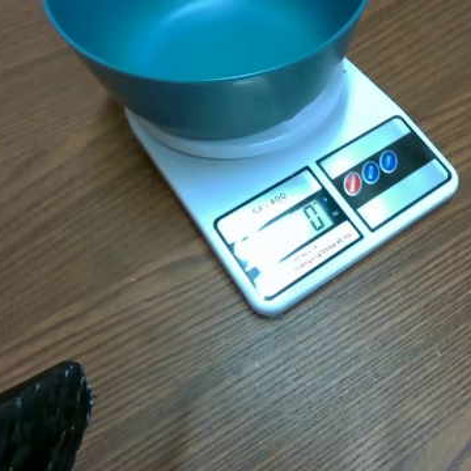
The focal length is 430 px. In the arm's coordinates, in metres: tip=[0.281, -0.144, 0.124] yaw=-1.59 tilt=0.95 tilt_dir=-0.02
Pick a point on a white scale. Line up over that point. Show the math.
White scale: at (300, 194)
Going straight down, the gripper lands at: (292, 429)
Offset right in the picture ≈ 0.003 m
Offset up in the picture ≈ 0.125 m
Picture right, in the arm's axes = (cos(yaw), sin(yaw)) = (cos(-1.59), sin(-1.59)) = (-0.019, -1.000)
Picture up, in the arm's axes = (-sin(yaw), cos(yaw)) = (1.000, -0.019)
Move = offset right × picture right + offset up × picture up = 0.003 × (-0.019, -1.000) + 0.125 × (1.000, -0.019) = (0.125, -0.005) m
New position = tip + move = (0.281, -0.144) + (0.125, -0.005) = (0.406, -0.149) m
Length of the move = √(0.125² + (-0.005)²) = 0.125 m
Lined up before moving (within 0.02 m)? 0.125 ≥ 0.02, so no
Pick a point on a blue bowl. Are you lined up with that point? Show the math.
Blue bowl: at (215, 66)
Going straight down, the gripper lands at: (292, 429)
Offset right in the picture ≈ -0.052 m
Offset up in the picture ≈ 0.206 m
Picture right, in the arm's axes = (cos(yaw), sin(yaw)) = (cos(-1.59), sin(-1.59)) = (-0.019, -1.000)
Picture up, in the arm's axes = (-sin(yaw), cos(yaw)) = (1.000, -0.019)
Move = offset right × picture right + offset up × picture up = -0.052 × (-0.019, -1.000) + 0.206 × (1.000, -0.019) = (0.207, 0.048) m
New position = tip + move = (0.281, -0.144) + (0.207, 0.048) = (0.488, -0.096) m
Length of the move = √(0.207² + 0.048²) = 0.212 m
Lined up (within 0.02 m)? 0.212 ≥ 0.02, so no
